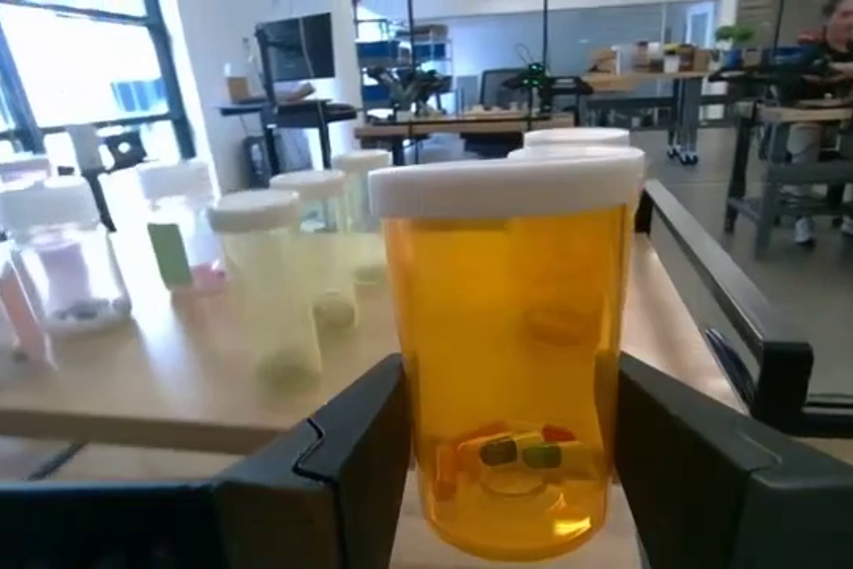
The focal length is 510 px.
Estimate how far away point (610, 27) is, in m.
4.32
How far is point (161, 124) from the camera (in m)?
4.44
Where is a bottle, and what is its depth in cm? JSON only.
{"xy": [62, 247], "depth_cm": 20.2}
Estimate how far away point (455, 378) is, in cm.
8.8
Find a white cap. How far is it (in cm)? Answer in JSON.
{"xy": [479, 188], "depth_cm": 7.6}
